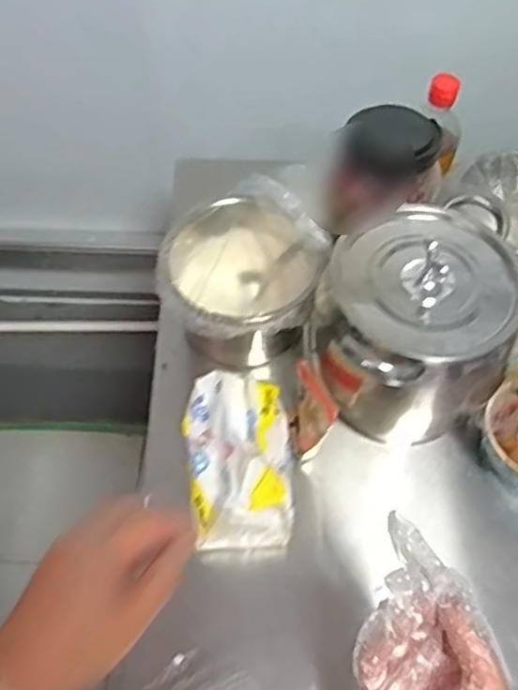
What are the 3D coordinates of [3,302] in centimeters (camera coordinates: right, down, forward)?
(-52.7, -8.9, 139.7)

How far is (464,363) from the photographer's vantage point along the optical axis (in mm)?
571

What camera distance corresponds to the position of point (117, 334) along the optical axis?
1.384m

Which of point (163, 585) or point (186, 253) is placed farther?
point (186, 253)

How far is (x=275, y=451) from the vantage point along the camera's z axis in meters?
0.638

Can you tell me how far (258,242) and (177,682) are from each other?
434mm

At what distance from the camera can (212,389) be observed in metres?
0.647

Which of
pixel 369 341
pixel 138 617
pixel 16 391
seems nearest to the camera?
pixel 138 617

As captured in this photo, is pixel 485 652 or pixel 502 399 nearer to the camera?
pixel 485 652

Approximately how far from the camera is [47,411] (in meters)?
1.417

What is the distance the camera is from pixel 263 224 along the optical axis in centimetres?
73.4

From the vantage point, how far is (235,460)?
59.0 cm

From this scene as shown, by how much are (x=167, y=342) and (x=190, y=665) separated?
317mm

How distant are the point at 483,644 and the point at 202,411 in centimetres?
34.1

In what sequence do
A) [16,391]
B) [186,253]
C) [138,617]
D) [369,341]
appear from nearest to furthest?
[138,617], [369,341], [186,253], [16,391]

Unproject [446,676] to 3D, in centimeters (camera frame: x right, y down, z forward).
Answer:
(10.8, 19.2, 39.6)

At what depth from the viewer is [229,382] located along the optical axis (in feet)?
2.093

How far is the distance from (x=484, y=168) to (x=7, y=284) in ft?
3.266

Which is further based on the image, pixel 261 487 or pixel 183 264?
pixel 183 264

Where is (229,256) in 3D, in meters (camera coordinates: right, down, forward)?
(-0.032, -0.097, 0.739)

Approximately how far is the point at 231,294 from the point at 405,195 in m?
0.217

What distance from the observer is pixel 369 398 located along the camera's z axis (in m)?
0.672

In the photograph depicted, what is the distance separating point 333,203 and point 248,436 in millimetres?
276
